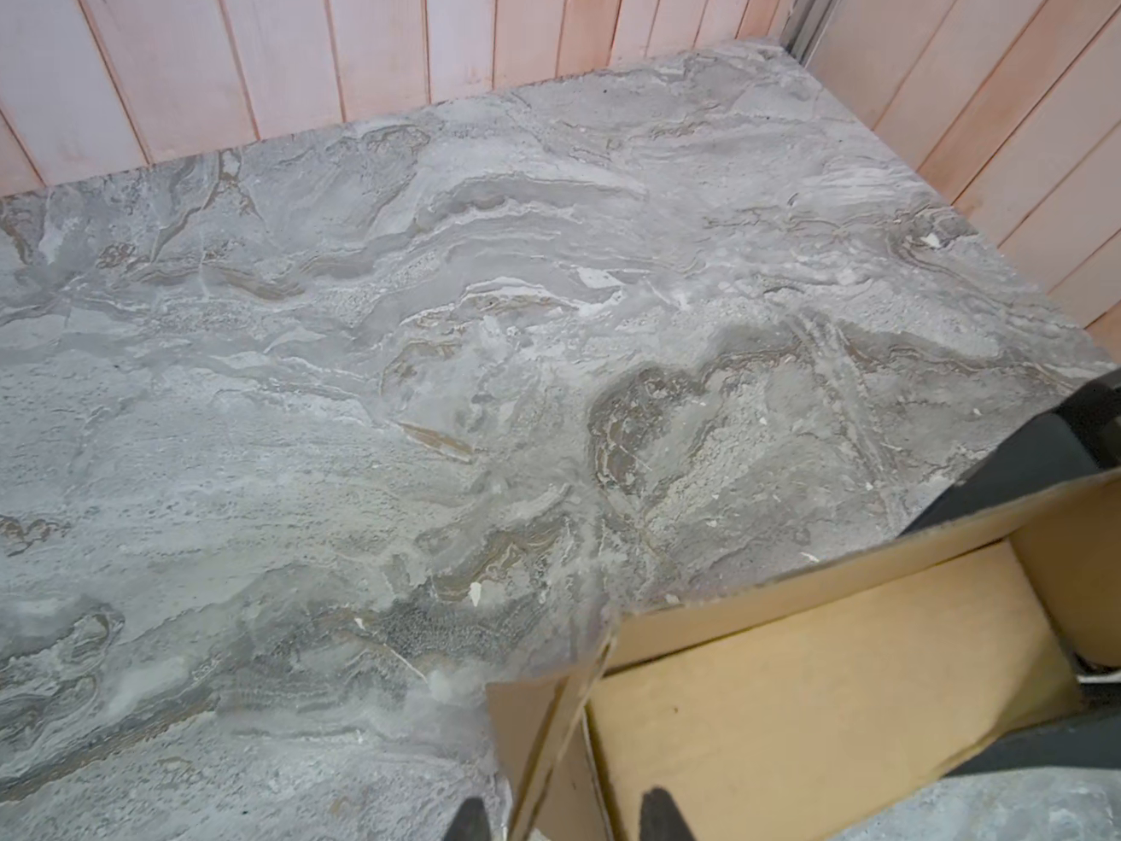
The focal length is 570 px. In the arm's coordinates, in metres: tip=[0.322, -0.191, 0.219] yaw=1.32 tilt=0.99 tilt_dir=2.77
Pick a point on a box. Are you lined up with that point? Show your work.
Box: at (794, 699)
Spot straight below the gripper: (543, 821)
Error right in the picture ≈ 0.060 m
Error up in the picture ≈ 0.024 m
Picture right, in the arm's axes = (cos(yaw), sin(yaw)) = (cos(1.32), sin(1.32)) = (0.248, 0.969)
Picture up, in the arm's axes = (-sin(yaw), cos(yaw)) = (-0.969, 0.248)
Move = error right × picture right + error up × picture up = 0.060 × (0.248, 0.969) + 0.024 × (-0.969, 0.248) = (-0.008, 0.064) m
New position = tip + move = (0.322, -0.191) + (-0.008, 0.064) = (0.314, -0.127) m
Distance to move = √((-0.008)² + 0.064²) = 0.064 m
Lined up (within 0.02 m)? 0.064 ≥ 0.02, so no
